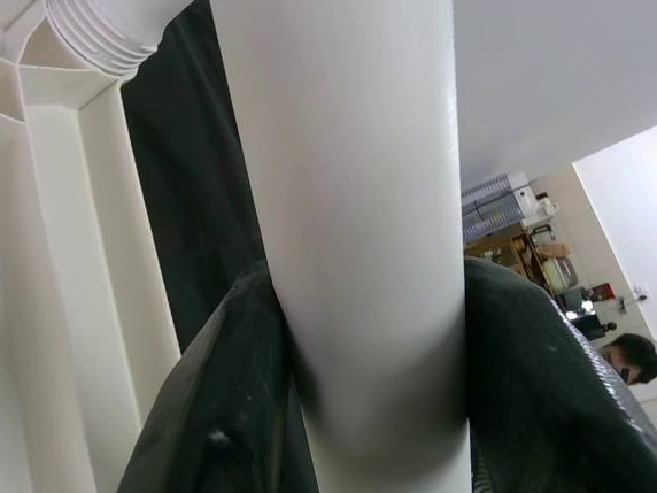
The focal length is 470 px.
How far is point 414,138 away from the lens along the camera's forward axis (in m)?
0.063

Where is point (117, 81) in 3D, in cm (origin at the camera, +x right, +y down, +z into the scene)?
(-12.3, -9.7, 27.5)

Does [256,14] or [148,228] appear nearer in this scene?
[256,14]

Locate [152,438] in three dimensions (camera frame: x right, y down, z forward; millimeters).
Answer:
(-23, 25, 60)

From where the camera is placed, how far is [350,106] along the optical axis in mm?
61

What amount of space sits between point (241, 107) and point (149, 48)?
9.22 inches

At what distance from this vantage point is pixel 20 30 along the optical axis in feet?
0.724

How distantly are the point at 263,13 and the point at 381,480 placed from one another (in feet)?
0.247

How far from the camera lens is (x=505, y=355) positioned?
0.206ft

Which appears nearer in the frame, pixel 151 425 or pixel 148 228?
pixel 151 425

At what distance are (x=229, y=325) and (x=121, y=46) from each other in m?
0.241

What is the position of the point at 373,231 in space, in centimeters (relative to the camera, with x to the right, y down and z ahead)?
(0.6, -0.2, 6.4)

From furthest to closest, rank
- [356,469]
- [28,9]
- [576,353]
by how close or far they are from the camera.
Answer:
[28,9]
[356,469]
[576,353]

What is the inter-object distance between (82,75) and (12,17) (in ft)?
0.135

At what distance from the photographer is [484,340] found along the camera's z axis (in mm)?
69

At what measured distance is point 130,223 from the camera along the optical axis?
25.3cm

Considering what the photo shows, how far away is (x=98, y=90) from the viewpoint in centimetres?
27.3

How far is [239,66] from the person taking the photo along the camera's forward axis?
6.7 cm

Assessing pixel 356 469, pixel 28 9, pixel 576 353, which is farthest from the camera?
pixel 28 9

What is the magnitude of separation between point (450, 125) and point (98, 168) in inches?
9.88

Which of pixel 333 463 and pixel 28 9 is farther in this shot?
pixel 28 9

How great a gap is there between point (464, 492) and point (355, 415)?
3.3 cm

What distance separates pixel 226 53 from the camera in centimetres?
6.9
